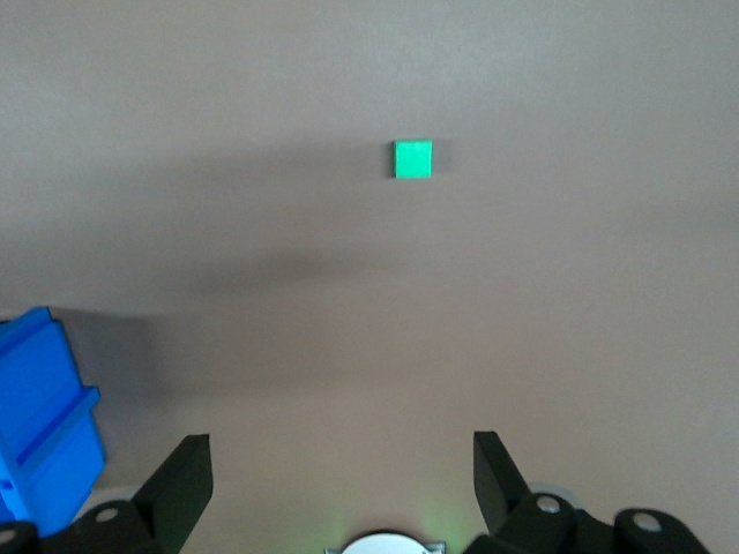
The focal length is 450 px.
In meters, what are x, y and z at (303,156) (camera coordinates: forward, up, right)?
(0.470, 0.129, -0.073)

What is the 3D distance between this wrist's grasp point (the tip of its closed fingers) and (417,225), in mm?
360

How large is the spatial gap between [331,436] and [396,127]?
409 mm

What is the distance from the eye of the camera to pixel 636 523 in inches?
3.73

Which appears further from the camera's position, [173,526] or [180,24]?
[180,24]

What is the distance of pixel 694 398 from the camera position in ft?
1.917

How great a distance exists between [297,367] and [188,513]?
44.0 centimetres

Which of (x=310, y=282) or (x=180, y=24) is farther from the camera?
(x=310, y=282)

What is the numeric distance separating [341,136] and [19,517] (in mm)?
511

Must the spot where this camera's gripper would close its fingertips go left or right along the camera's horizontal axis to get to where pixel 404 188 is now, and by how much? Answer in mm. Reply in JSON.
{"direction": "right", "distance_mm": 46}

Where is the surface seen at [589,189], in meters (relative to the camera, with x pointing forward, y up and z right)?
(0.482, 0.097, 0.235)

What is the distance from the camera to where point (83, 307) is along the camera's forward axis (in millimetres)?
536

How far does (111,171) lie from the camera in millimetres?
476

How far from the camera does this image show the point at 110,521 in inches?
3.97

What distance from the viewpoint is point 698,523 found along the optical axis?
0.669m

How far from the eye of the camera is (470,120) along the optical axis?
0.455 m

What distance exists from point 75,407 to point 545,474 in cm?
62.9

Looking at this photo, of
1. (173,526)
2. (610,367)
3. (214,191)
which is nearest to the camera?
(173,526)

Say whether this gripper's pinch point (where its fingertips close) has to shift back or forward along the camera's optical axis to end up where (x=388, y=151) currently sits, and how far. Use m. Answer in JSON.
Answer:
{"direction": "forward", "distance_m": 0.304}

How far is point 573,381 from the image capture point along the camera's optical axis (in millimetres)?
574

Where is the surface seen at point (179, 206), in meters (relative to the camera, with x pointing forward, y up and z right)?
(0.490, 0.080, -0.212)

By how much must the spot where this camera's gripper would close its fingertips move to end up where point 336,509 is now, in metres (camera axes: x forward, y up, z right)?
(0.496, -0.283, -0.042)

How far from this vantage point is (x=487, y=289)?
526 millimetres

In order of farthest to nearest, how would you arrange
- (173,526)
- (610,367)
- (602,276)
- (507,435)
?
(507,435), (610,367), (602,276), (173,526)

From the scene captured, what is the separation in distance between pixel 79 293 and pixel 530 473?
641 mm

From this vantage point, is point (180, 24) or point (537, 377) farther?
point (537, 377)

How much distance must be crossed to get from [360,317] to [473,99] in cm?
27.2
